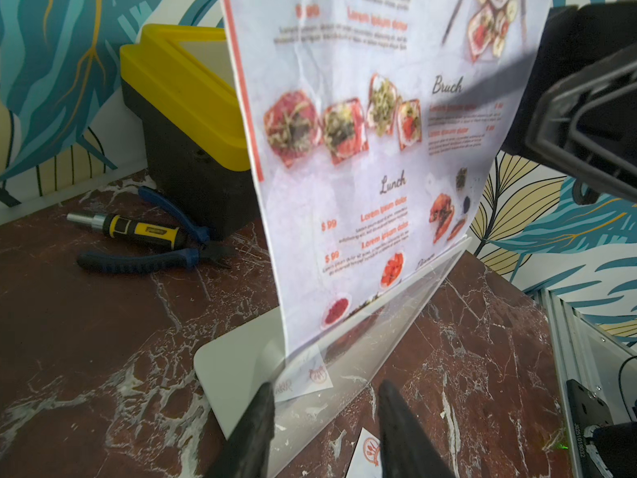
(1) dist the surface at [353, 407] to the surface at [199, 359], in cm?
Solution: ~17.4 cm
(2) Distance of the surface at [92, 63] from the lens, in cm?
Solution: ~30.9 cm
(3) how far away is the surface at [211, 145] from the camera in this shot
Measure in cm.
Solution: ~25.7 cm
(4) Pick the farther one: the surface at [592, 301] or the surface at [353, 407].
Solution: the surface at [592, 301]
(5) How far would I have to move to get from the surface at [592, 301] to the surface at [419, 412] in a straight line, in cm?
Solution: ~54.8 cm
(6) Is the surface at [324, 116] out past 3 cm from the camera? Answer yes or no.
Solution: yes
